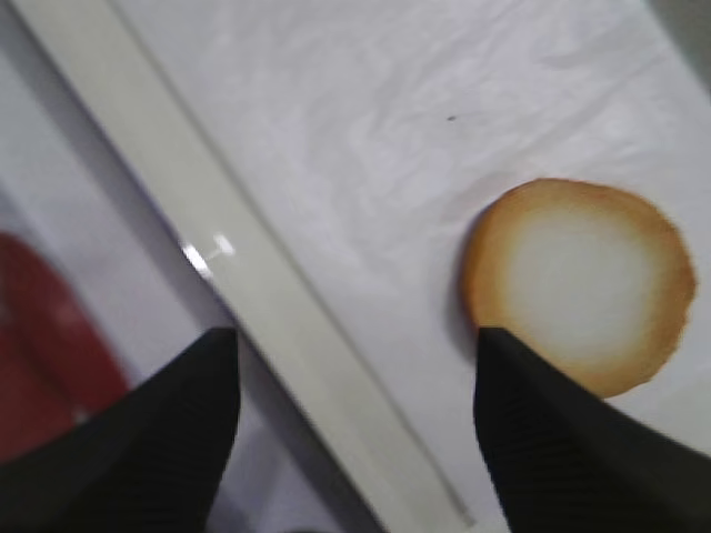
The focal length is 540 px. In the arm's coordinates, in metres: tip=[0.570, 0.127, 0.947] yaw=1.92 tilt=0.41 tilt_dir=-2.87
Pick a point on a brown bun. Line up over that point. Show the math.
Brown bun: at (576, 265)
Spot straight below the gripper: (348, 315)
Offset right in the picture: about 0.096 m
Offset up in the picture: about 0.021 m
Picture right, in the arm's axes = (cos(yaw), sin(yaw)) = (cos(1.92), sin(1.92)) = (-0.342, 0.940)
Picture up, in the arm's axes = (-sin(yaw), cos(yaw)) = (-0.940, -0.342)
Move = offset right * picture right + offset up * picture up = 0.096 * (-0.342, 0.940) + 0.021 * (-0.940, -0.342) = (-0.053, 0.083) m
Target = tip + move = (0.570, 0.127) + (-0.053, 0.083) = (0.517, 0.210) m
Distance to move = sqrt((-0.053)^2 + 0.083^2) = 0.098 m
Already lined up (within 0.02 m)? 0.098 >= 0.02, so no
